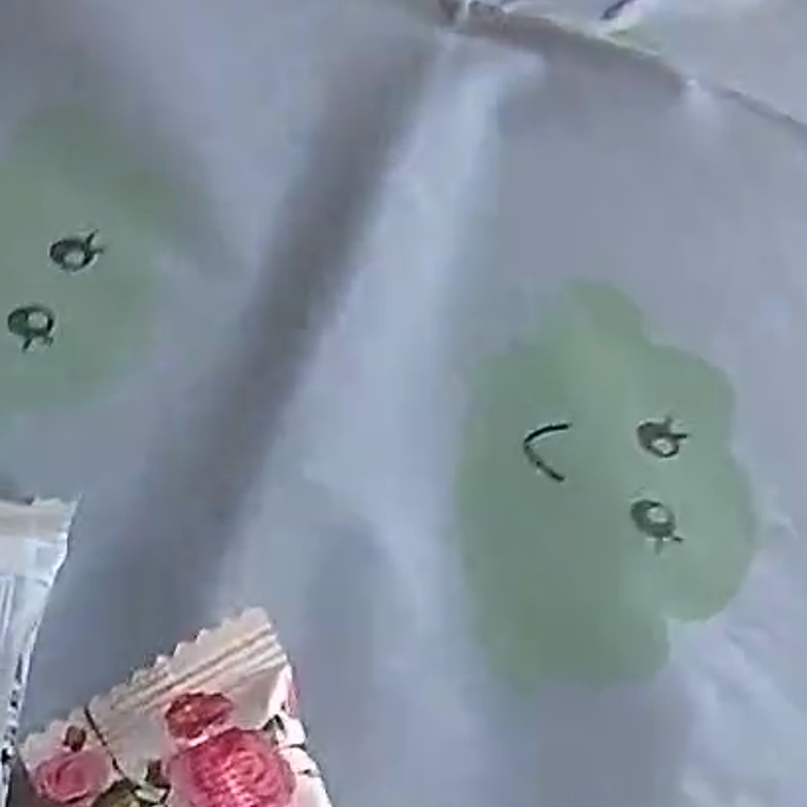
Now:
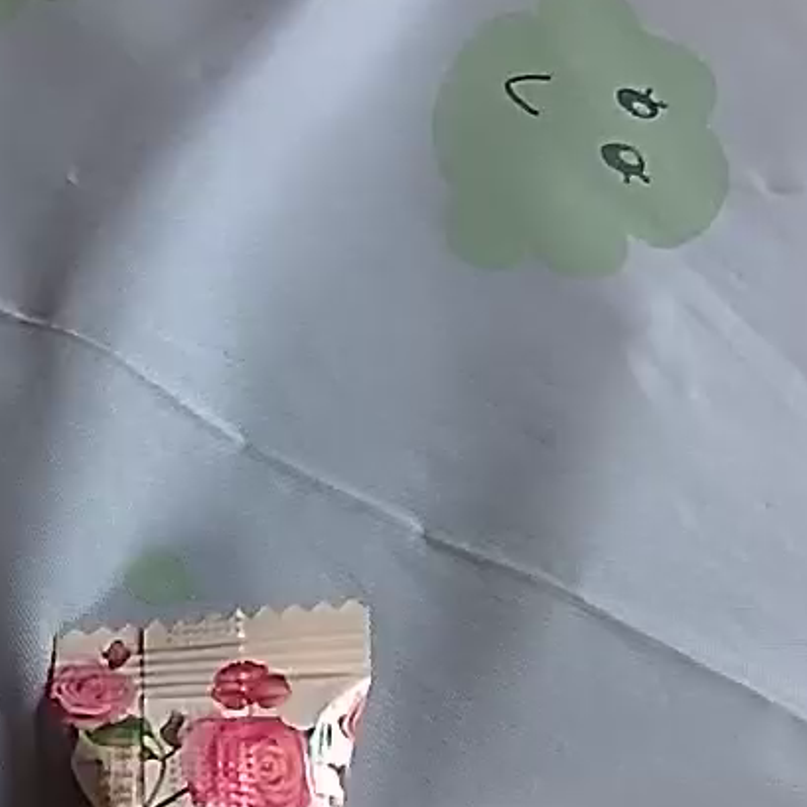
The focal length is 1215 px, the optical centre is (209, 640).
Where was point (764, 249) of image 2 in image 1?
[796, 597]
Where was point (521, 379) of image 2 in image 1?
out of view
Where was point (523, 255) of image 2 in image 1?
[561, 665]
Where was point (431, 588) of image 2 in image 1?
out of view
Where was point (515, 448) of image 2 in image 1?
out of view
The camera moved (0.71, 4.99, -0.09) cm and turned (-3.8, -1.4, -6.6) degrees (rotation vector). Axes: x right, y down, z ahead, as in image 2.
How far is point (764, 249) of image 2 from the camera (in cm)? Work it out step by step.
In image 1: (796, 597)
Lens distortion: too large to triangulate
Estimated depth ≈ 15.6 cm
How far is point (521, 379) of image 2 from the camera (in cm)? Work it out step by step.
In image 1: out of view, so can't triangulate
Estimated depth ≈ 14.5 cm
